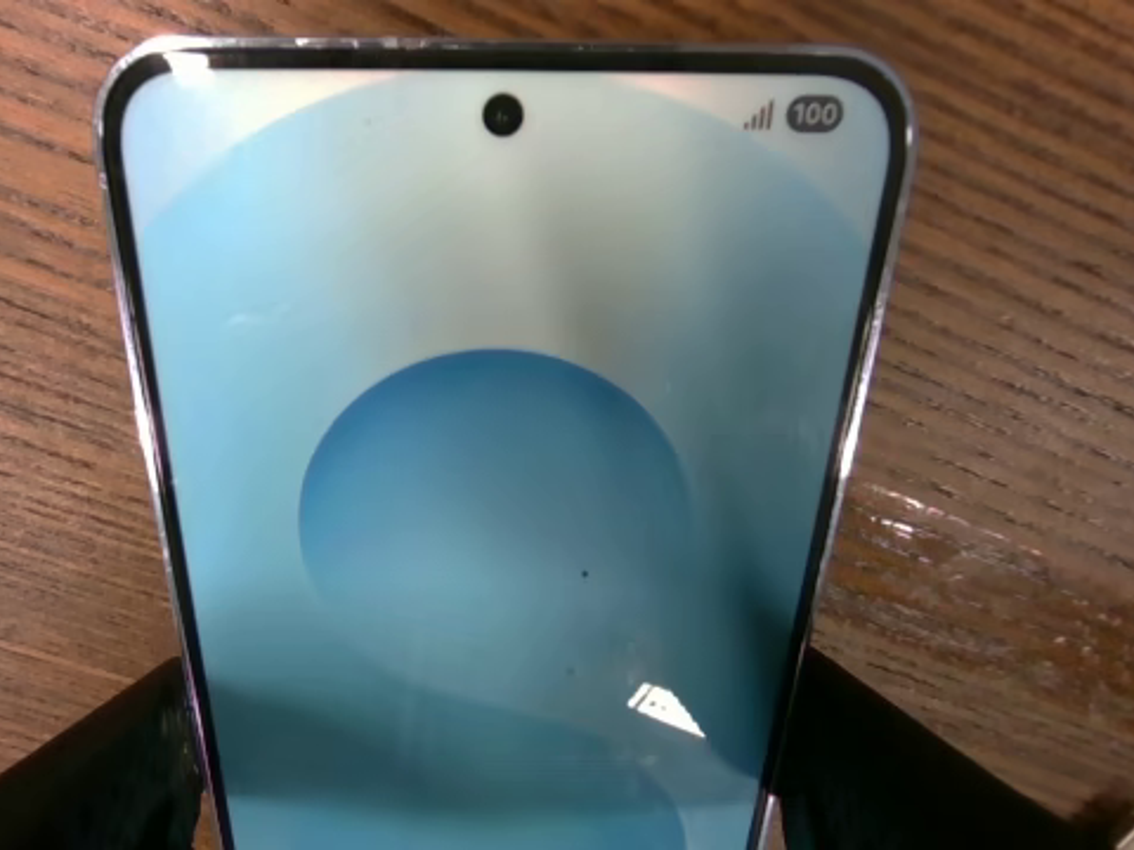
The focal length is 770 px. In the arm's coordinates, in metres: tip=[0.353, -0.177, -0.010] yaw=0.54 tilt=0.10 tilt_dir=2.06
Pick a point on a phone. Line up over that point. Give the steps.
Phone: at (502, 260)
Going straight down, the gripper lands at: (476, 698)
Error right in the image ≈ 0.002 m
Error up in the image ≈ 0.056 m
Image right, in the arm's axes = (cos(yaw), sin(yaw)) = (cos(0.54), sin(0.54)) = (0.858, 0.514)
Image up, in the arm's axes = (-sin(yaw), cos(yaw)) = (-0.514, 0.858)
Move = error right × image right + error up × image up = 0.002 × (0.858, 0.514) + 0.056 × (-0.514, 0.858) = (-0.027, 0.049) m
Goal = tip + move = (0.353, -0.177) + (-0.027, 0.049) = (0.326, -0.128) m
Distance to move = √((-0.027)² + 0.049²) = 0.056 m
Lined up already (within 0.02 m)? 0.056 ≥ 0.02, so no
